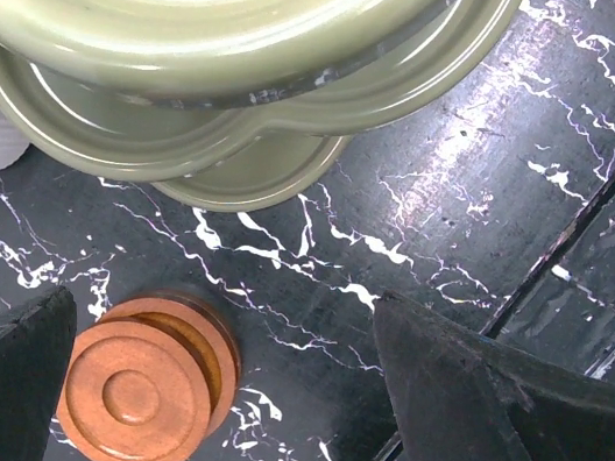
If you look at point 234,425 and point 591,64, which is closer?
point 591,64

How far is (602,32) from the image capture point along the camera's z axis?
32.5cm

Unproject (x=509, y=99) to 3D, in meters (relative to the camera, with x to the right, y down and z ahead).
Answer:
(0.122, -0.080, 0.330)

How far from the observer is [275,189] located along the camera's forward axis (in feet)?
1.06

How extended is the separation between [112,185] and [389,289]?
201 millimetres

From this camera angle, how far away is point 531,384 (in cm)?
8.3

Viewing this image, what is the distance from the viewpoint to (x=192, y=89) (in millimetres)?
76

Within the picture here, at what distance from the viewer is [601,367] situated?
1.158ft

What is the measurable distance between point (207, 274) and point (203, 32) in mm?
280

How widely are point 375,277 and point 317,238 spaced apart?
0.05 m

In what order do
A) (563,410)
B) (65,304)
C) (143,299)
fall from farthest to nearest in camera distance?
(143,299)
(65,304)
(563,410)

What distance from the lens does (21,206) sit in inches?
13.10

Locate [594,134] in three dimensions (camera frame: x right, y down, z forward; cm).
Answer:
(17.2, -5.8, 33.4)

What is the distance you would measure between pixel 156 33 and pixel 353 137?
0.865ft

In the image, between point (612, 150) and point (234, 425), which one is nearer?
point (612, 150)

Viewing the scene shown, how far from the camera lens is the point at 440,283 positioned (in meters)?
0.35

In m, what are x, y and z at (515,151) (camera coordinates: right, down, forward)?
(0.127, -0.049, 0.335)

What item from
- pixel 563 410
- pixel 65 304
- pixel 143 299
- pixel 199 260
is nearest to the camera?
pixel 563 410

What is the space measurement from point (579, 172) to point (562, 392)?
0.970 feet

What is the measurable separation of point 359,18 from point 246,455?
35.2 centimetres

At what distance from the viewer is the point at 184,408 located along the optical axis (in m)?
0.32

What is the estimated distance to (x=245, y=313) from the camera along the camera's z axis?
1.139 ft

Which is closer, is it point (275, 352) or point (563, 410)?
point (563, 410)
